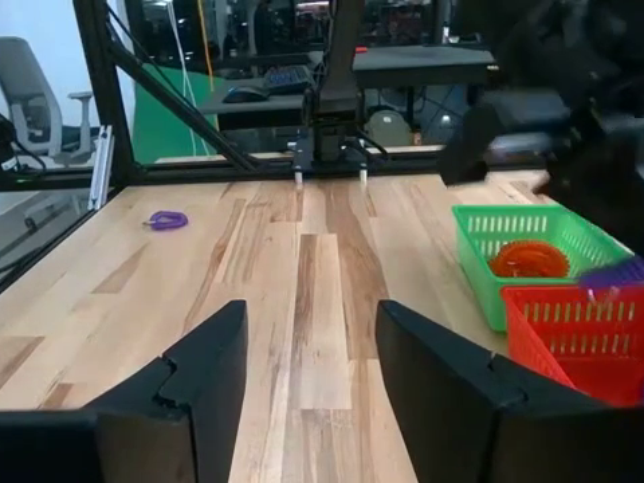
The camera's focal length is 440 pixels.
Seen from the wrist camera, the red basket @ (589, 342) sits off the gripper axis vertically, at 12 cm down.
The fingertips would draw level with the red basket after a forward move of 17 cm.
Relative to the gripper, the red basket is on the right.
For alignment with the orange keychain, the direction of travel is right.
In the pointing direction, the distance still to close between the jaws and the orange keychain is 26 cm.
